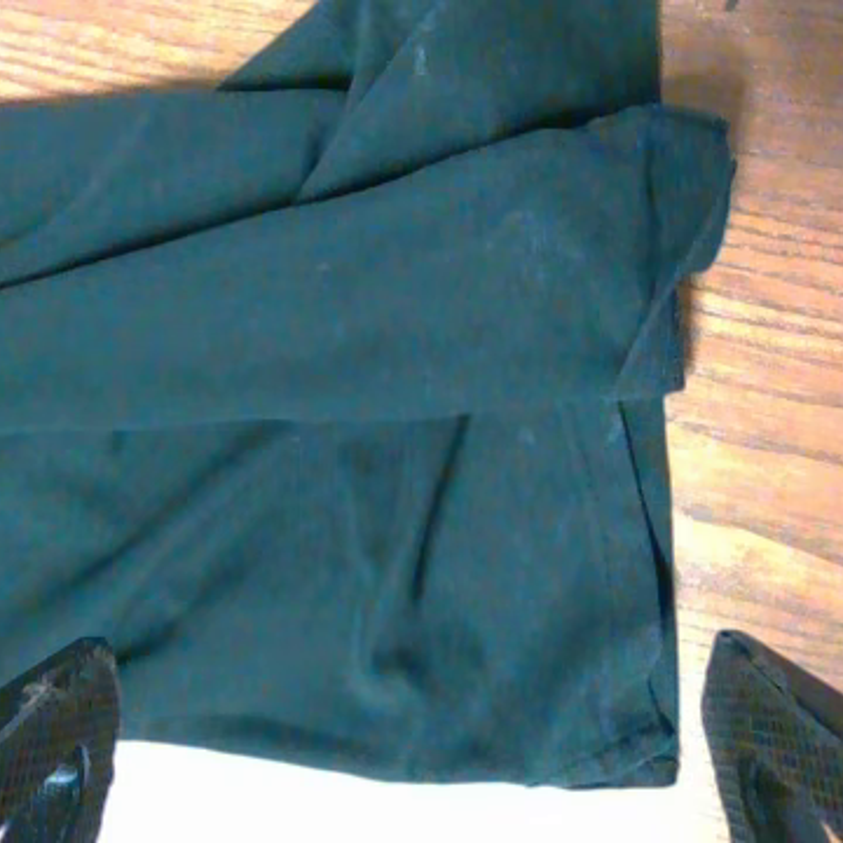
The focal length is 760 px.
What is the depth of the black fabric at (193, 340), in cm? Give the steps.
Actual span ≈ 23.3 cm
Edges: (182, 92), (213, 745)
Span in pixels = √((213 - 182)² + (745 - 92)²) = 654 px
Depth = focal length · actual span / span in pixels = 760 · 23.3 / 654 = 27.1 cm
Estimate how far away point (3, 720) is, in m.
0.07
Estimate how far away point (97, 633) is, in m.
0.29
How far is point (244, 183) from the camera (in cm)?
25.2
